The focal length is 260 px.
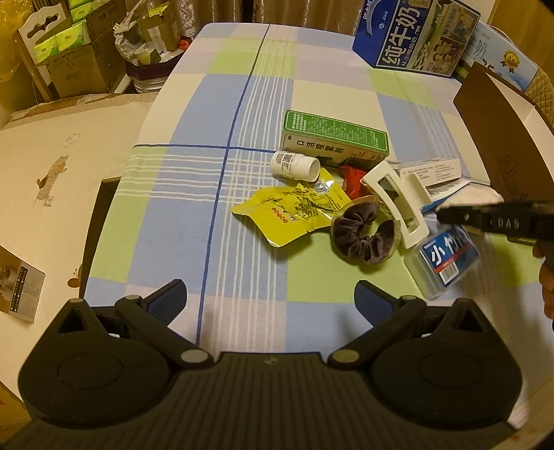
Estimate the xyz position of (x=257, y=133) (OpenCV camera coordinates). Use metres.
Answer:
(-0.018, -0.109, 0.313)

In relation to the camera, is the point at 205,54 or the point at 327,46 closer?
the point at 205,54

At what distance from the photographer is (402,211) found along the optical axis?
0.767 ft

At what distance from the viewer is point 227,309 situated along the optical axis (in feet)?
0.688

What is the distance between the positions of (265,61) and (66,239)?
0.610 m

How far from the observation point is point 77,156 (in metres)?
0.626

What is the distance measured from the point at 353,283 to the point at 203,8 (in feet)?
5.316

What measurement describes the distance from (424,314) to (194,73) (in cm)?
45.2

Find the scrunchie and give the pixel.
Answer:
[364, 234]

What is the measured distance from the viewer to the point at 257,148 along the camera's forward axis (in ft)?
0.987

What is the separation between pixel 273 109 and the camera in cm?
33.8

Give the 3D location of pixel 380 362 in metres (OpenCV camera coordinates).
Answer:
(0.028, 0.036, 0.054)

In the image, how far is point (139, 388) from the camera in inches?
1.73

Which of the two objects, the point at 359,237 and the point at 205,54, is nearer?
the point at 359,237

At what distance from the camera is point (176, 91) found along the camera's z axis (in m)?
0.349

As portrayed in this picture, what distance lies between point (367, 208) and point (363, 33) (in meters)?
0.445

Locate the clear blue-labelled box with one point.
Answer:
(447, 258)

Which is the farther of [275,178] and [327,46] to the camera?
[327,46]

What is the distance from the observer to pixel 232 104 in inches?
13.33
